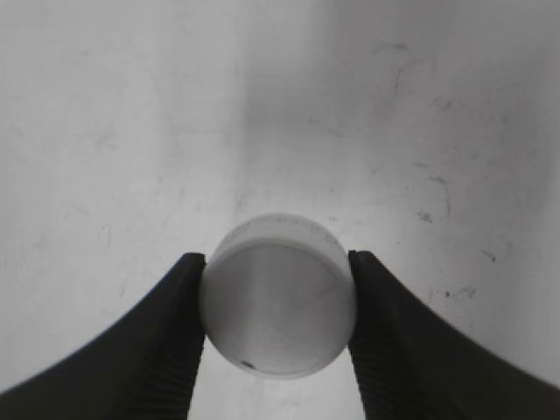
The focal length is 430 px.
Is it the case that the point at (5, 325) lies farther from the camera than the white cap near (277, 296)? yes
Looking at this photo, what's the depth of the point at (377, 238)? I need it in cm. about 16.0 centimetres
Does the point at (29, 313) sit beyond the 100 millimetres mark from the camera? yes
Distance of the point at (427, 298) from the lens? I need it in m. about 0.164 metres
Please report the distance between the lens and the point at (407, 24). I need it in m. about 0.140 metres
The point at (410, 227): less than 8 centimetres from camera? no
